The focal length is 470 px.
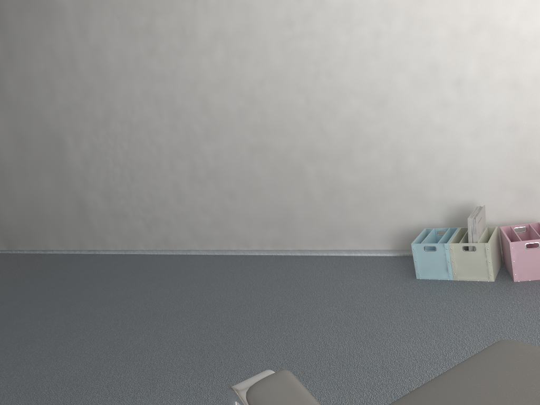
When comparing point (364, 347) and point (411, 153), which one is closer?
point (364, 347)

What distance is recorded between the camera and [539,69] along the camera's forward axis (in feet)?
7.09

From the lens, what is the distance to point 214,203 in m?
3.55

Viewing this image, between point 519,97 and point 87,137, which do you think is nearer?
point 519,97

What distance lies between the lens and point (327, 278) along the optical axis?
8.83 ft

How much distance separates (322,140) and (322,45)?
553 millimetres

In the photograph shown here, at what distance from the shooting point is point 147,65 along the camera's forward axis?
139 inches

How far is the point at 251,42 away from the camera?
9.76ft

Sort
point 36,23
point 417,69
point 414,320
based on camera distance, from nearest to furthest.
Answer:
point 414,320
point 417,69
point 36,23

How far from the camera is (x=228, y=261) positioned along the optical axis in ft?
11.2

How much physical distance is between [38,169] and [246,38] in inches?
116

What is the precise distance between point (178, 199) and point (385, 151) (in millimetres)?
1785

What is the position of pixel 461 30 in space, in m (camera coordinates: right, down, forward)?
(0.94, -0.85, 2.30)

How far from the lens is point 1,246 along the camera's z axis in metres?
5.76

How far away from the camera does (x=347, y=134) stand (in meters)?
2.79

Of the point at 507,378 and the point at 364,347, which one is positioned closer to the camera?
the point at 507,378

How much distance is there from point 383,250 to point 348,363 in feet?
3.85

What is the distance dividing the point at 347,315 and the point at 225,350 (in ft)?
1.92

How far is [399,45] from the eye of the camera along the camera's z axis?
248 cm

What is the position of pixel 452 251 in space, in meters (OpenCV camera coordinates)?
(0.89, 0.24, 2.28)

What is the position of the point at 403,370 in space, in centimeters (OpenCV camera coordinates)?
(48, 61, 168)

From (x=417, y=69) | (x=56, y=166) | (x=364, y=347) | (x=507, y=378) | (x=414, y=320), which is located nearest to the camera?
(x=507, y=378)

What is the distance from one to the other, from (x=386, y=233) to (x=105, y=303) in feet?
6.15
